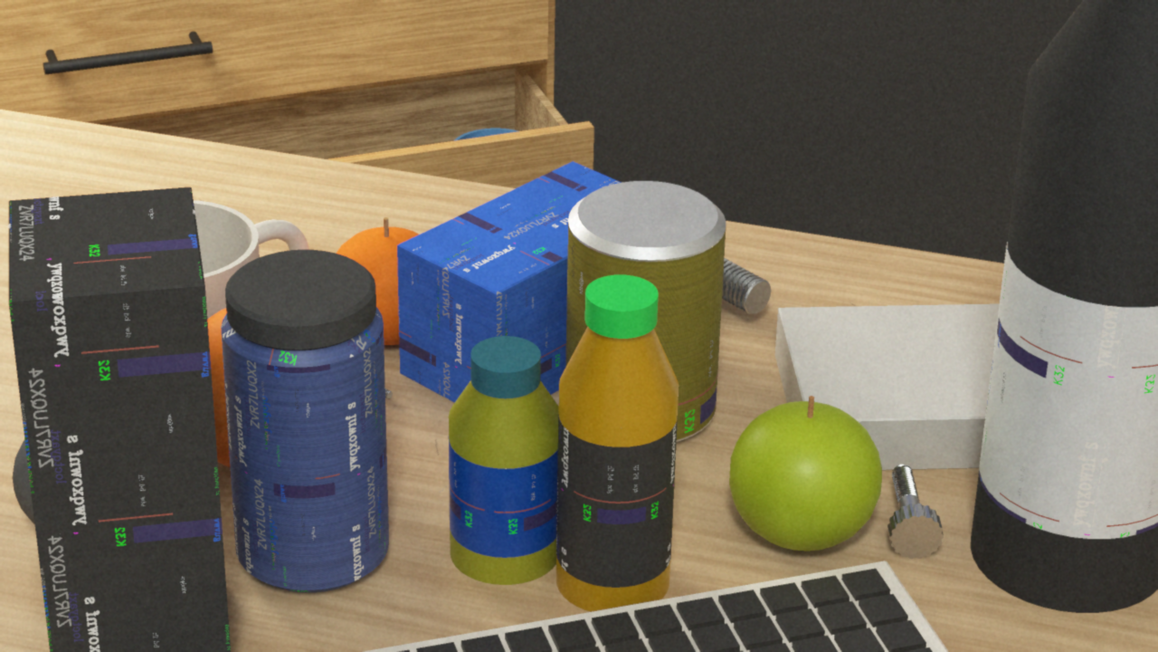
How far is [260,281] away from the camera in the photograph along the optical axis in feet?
3.352

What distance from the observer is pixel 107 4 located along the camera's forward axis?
6.981ft

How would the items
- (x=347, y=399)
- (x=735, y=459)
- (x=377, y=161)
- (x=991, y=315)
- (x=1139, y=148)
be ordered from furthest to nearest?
(x=377, y=161), (x=991, y=315), (x=735, y=459), (x=347, y=399), (x=1139, y=148)

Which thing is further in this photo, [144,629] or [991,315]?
[991,315]

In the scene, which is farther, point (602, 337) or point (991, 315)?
point (991, 315)

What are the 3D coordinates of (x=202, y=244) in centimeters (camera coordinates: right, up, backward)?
(-18.9, 4.1, -122.3)

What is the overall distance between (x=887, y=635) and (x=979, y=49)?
2.164 m

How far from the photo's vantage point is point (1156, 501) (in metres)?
1.045

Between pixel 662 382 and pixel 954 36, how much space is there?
7.217 ft

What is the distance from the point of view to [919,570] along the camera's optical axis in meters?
1.090

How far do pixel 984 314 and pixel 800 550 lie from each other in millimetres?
202

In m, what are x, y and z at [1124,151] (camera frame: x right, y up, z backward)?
(0.213, 0.068, -0.952)

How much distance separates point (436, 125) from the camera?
2379mm

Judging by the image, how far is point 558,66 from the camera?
9.943 feet

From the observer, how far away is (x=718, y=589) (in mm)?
1053

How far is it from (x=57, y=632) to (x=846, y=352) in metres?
0.418

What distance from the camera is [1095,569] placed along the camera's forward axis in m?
1.054
